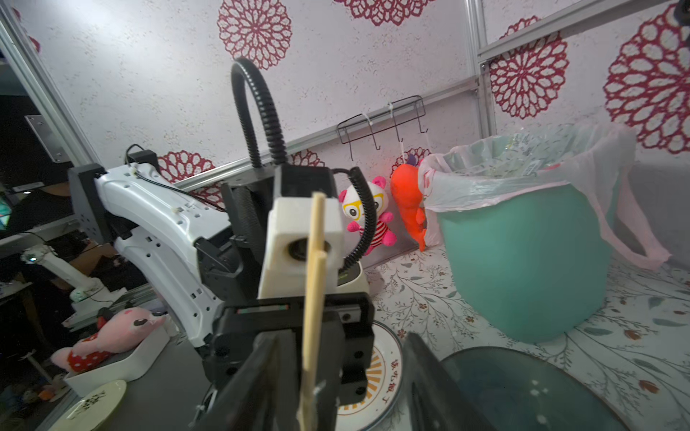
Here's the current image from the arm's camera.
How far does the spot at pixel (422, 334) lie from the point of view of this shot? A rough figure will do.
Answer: 44 cm
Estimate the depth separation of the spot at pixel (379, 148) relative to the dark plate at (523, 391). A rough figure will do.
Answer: 37 cm
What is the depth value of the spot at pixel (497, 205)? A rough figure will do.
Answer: 29 cm
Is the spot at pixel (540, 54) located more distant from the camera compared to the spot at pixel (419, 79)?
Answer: no
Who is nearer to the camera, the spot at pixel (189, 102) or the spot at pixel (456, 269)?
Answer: the spot at pixel (456, 269)
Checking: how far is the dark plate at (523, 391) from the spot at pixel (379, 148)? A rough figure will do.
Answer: 55 cm
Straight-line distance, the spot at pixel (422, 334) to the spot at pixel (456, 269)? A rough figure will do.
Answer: 13 cm
